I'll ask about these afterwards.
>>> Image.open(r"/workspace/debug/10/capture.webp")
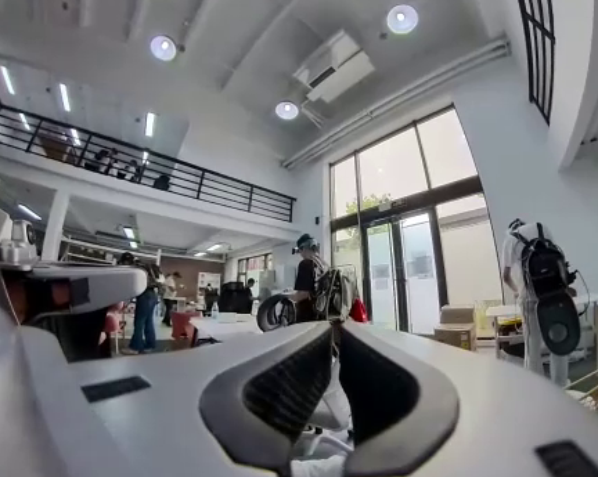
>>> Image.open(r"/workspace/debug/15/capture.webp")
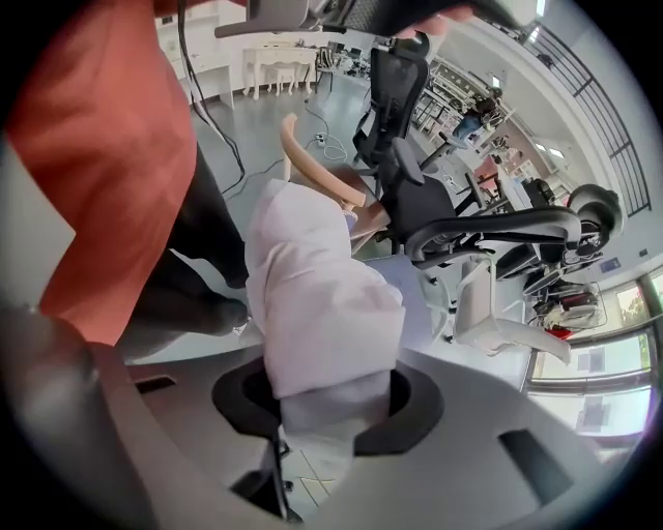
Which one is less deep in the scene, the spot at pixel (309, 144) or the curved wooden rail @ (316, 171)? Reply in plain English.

Depth-wise, of the spot at pixel (309, 144) and the curved wooden rail @ (316, 171), the nearer is the curved wooden rail @ (316, 171).

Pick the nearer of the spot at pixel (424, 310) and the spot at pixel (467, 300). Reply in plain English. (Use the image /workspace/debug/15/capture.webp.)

Of the spot at pixel (424, 310) and the spot at pixel (467, 300), the shallower in depth is the spot at pixel (424, 310).

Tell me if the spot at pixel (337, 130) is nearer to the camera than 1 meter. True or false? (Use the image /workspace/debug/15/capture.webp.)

false

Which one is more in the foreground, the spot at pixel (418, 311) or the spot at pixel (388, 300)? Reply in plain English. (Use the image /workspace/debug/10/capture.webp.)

Measured from the camera, the closer of the spot at pixel (418, 311) and the spot at pixel (388, 300) is the spot at pixel (418, 311).

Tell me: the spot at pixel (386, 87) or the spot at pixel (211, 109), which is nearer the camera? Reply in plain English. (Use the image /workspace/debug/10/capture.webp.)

The nearer to the camera, of the spot at pixel (386, 87) and the spot at pixel (211, 109), is the spot at pixel (386, 87).

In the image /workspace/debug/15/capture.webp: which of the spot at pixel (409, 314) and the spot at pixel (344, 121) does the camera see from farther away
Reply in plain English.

As for the spot at pixel (409, 314) and the spot at pixel (344, 121), the farther away is the spot at pixel (344, 121).

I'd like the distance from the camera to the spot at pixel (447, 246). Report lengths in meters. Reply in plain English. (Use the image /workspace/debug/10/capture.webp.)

The distance from the camera to the spot at pixel (447, 246) is 3.08 meters.

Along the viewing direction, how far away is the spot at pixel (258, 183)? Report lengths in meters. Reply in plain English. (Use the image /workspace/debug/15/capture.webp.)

The z-distance from the camera to the spot at pixel (258, 183) is 1.09 meters.

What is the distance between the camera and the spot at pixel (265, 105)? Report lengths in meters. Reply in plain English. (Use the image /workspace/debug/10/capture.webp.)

The range from the camera to the spot at pixel (265, 105) is 5.19 meters.

